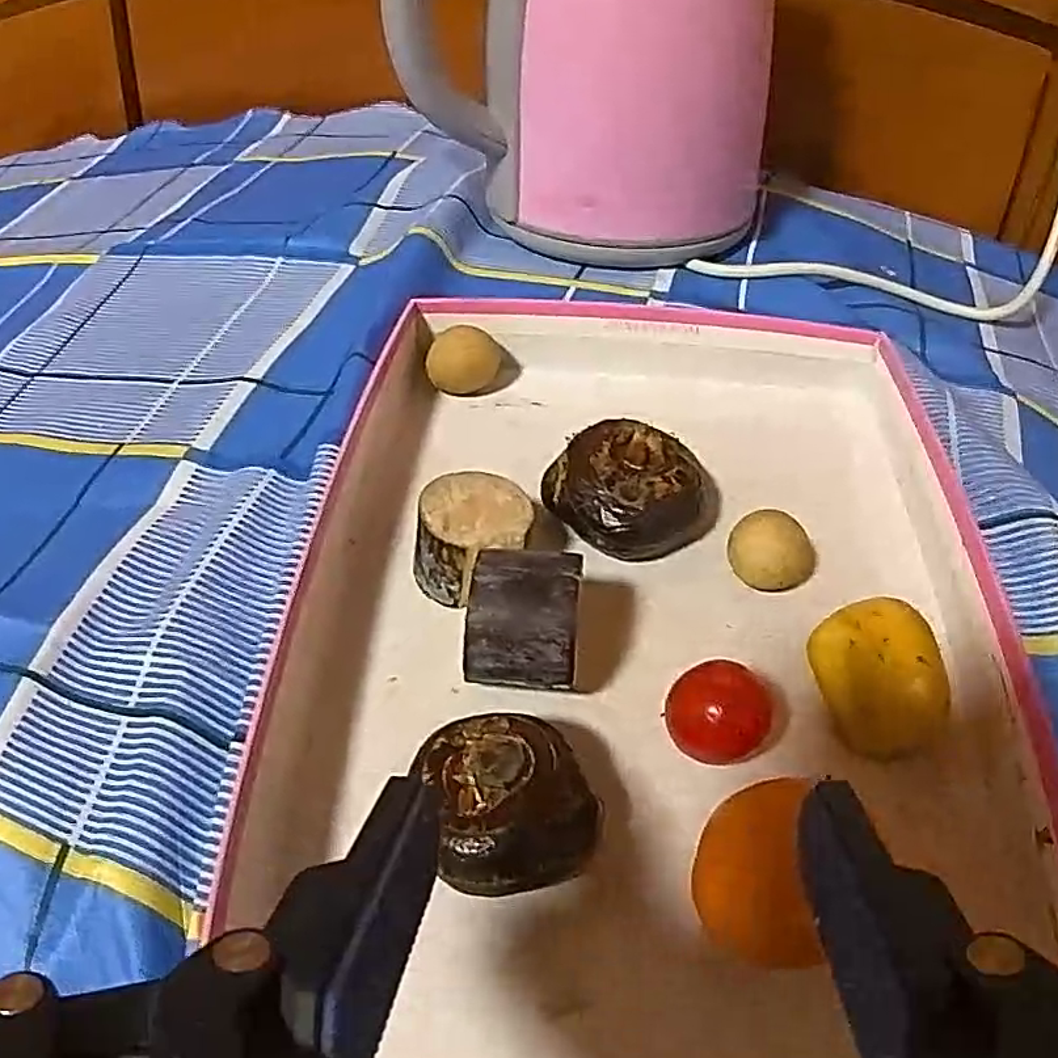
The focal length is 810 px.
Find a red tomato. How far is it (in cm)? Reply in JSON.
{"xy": [720, 709], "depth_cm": 18.9}
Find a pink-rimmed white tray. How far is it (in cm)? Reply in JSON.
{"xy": [977, 576], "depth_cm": 22.1}
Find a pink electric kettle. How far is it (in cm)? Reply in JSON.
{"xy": [622, 21], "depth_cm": 28.7}
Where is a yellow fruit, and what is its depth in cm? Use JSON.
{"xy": [876, 674], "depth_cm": 20.1}
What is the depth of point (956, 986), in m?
0.071
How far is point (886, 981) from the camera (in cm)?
7.6
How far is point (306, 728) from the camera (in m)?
0.190
